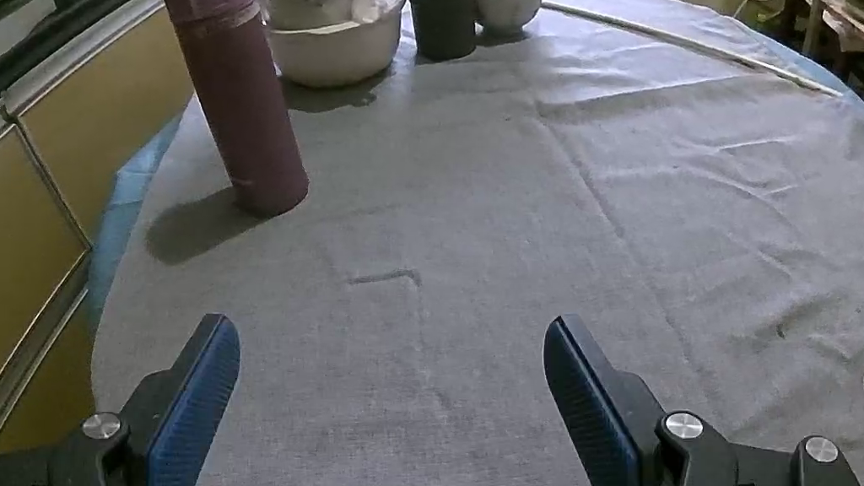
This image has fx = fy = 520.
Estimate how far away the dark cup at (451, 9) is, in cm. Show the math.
Actual size ≈ 7.5 cm
Edges: (412, 15), (475, 6)
Size in pixels = √((475 − 412)² + (15 − 6)²) = 64 px
Distance from the camera = focal length × actual size / size in pixels = 520 × 7.5 / 64 = 60.9 cm
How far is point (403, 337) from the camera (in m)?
0.314
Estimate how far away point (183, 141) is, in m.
0.527
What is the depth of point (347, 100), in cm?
55.5
